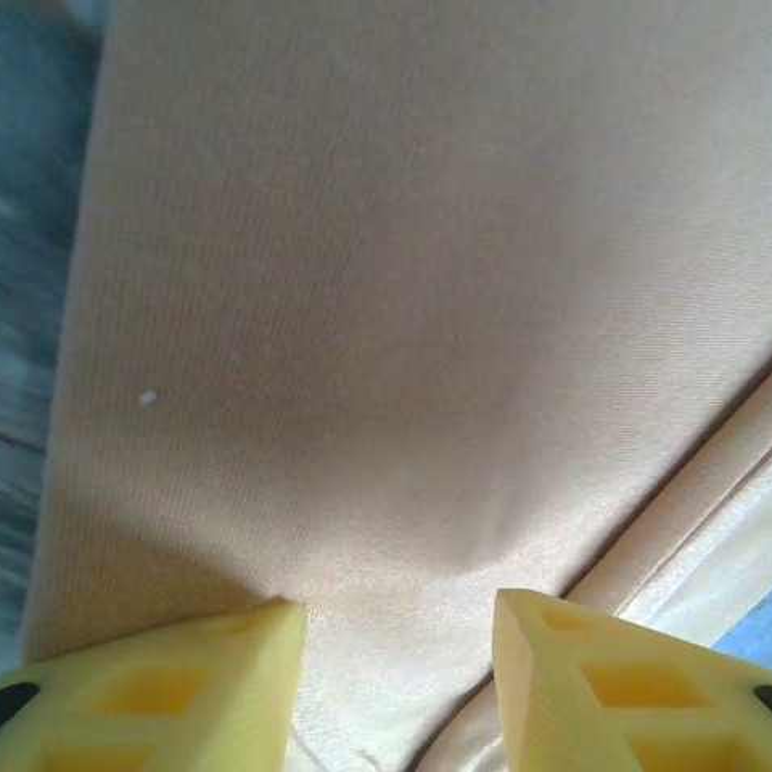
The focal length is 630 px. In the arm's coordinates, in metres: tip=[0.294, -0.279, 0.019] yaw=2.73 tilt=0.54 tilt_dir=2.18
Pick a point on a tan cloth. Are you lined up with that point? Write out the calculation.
Tan cloth: at (441, 269)
Going straight down, the gripper lands at: (374, 593)
Gap right in the picture ≈ 0.009 m
Gap up in the picture ≈ 0.054 m
Picture right, in the arm's axes = (cos(yaw), sin(yaw)) = (cos(2.73), sin(2.73)) = (-0.916, 0.400)
Picture up, in the arm's axes = (-sin(yaw), cos(yaw)) = (-0.400, -0.916)
Move = gap right * picture right + gap up * picture up = 0.009 * (-0.916, 0.400) + 0.054 * (-0.400, -0.916) = (-0.030, -0.046) m
New position = tip + move = (0.294, -0.279) + (-0.030, -0.046) = (0.264, -0.325) m
Length of the move = sqrt((-0.030)^2 + (-0.046)^2) = 0.055 m
Lined up (within 0.02 m)? 0.055 >= 0.02, so no
